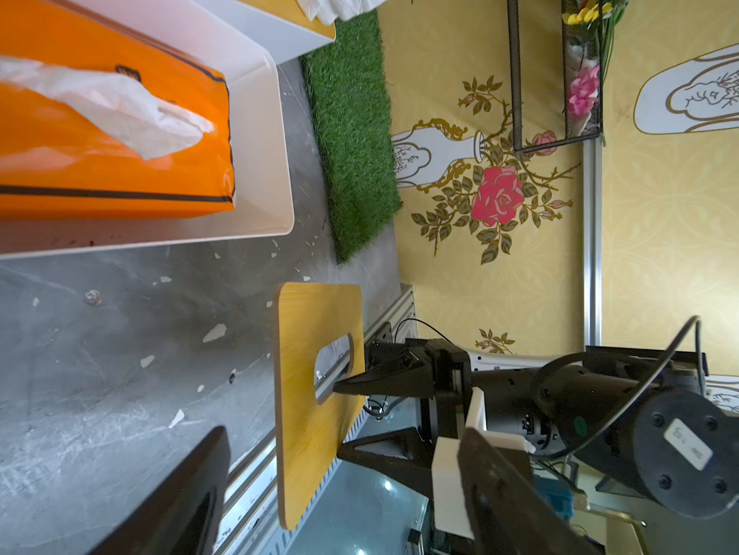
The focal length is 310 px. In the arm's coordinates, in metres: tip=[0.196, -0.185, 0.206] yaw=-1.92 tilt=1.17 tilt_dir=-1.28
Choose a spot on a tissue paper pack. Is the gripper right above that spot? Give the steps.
Tissue paper pack: pixel (55, 116)
Going straight down, the gripper lands at: (52, 378)
Gap right in the image ≈ -0.038 m
Gap up in the image ≈ 0.111 m
Image right, in the arm's axes = (cos(yaw), sin(yaw)) = (cos(-1.92), sin(-1.92)) = (-0.342, -0.940)
Image up, in the arm's axes = (-sin(yaw), cos(yaw)) = (0.940, -0.342)
Move = gap right × image right + gap up × image up = -0.038 × (-0.342, -0.940) + 0.111 × (0.940, -0.342) = (0.117, -0.002) m
New position = tip + move = (0.196, -0.185) + (0.117, -0.002) = (0.313, -0.187) m
Distance to move = √(0.117² + (-0.002)²) = 0.117 m
Lined up (within 0.02 m)? 0.117 ≥ 0.02, so no
